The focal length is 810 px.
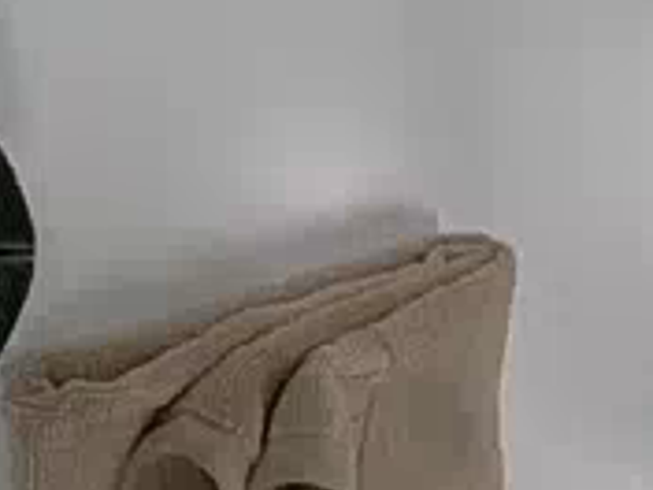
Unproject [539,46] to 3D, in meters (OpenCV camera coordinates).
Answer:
(0.097, -0.090, 0.369)

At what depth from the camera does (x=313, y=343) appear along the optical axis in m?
0.279

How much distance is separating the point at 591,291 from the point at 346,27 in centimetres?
24.9

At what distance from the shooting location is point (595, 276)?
46.5 cm

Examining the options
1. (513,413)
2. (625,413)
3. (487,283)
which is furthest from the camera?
(625,413)

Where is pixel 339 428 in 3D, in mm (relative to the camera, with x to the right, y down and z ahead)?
(4, 58, 254)

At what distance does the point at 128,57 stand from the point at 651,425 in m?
0.486

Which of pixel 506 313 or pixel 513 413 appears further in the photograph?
pixel 513 413

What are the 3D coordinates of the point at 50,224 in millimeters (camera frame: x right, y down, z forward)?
(-83, -6, 239)

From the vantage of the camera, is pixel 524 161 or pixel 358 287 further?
pixel 524 161

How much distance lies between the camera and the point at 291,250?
0.306m

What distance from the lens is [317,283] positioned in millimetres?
320

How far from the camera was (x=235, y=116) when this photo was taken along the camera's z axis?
0.272m

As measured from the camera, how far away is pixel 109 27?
9.23 inches

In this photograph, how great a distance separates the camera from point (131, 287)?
0.265 metres

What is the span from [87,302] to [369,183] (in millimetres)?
124

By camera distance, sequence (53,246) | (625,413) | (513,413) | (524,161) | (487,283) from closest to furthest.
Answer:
(53,246) < (487,283) < (524,161) < (513,413) < (625,413)

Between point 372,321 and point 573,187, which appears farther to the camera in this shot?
point 573,187

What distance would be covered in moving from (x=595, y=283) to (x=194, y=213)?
281 mm

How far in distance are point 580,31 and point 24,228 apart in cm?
29.6

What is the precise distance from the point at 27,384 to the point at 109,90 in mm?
93

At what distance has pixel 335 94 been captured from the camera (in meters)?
0.299

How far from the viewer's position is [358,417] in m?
0.300
